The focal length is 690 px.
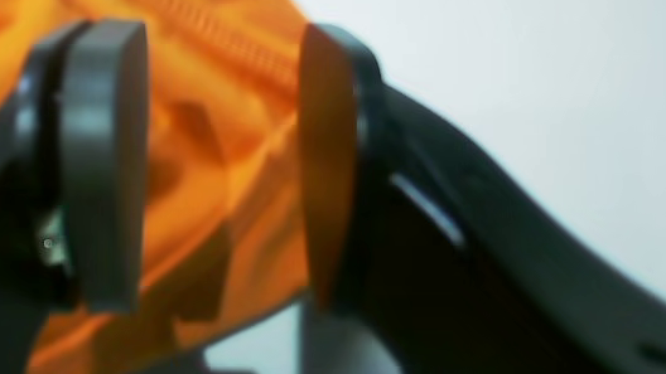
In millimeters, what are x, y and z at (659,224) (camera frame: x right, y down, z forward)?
(79, 8, 191)

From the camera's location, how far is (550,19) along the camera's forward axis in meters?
0.19

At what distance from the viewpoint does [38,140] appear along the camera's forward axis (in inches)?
3.14

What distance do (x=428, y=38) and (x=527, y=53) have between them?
0.03m

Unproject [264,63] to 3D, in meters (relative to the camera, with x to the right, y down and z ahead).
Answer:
(-0.015, -0.027, 0.150)

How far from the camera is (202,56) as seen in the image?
14.9cm

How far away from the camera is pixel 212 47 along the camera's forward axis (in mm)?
148

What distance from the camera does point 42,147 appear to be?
0.08 meters

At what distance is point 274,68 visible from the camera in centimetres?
15.0

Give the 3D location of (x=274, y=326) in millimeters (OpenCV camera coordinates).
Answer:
(-15, 34, 176)

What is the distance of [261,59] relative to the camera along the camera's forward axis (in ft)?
0.49

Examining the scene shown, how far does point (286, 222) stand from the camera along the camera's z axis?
154mm

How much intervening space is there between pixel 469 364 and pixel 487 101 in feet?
0.39

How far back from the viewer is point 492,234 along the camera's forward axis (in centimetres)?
7.3

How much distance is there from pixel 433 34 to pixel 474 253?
123 mm

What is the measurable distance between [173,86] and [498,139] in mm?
86

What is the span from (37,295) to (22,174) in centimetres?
1.8
